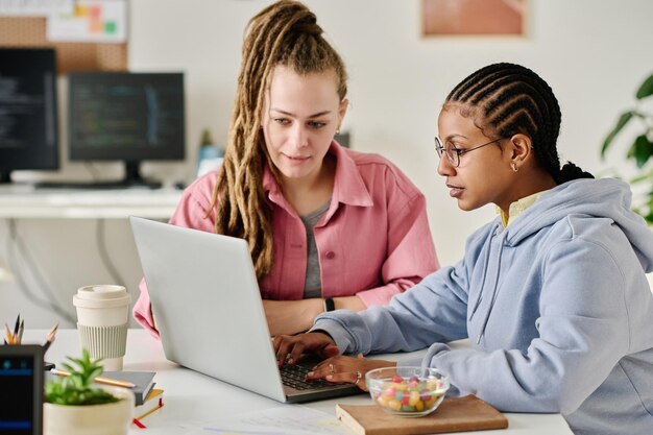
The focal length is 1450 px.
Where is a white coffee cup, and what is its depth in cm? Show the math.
Location: (103, 322)
Endpoints: (98, 284), (111, 370)
Apparent size = √((111 − 98)² + (370 − 284)²) = 87 px
Real size ≈ 15.7 cm
Distance = focal length × real size ÷ apparent size = 1450 × 15.7 ÷ 87 = 261.7 cm
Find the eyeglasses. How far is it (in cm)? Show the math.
Location: (456, 151)
Endpoints: (437, 152), (505, 138)
Apparent size = √((505 − 437)² + (152 − 138)²) = 69 px
Real size ≈ 12.6 cm
Distance = focal length × real size ÷ apparent size = 1450 × 12.6 ÷ 69 = 264.8 cm
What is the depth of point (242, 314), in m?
2.432
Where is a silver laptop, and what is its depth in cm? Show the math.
Location: (217, 311)
Endpoints: (134, 217), (294, 401)
Apparent size = √((294 − 134)² + (401 − 217)²) = 244 px
Real size ≈ 42.2 cm
Distance = focal length × real size ÷ apparent size = 1450 × 42.2 ÷ 244 = 250.8 cm
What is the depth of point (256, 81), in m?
3.112
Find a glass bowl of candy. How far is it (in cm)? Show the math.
Location: (407, 389)
Endpoints: (367, 387), (445, 391)
Apparent size = √((445 − 367)² + (391 − 387)²) = 78 px
Real size ≈ 12.6 cm
Distance = focal length × real size ÷ apparent size = 1450 × 12.6 ÷ 78 = 234.2 cm
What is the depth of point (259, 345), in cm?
242.5
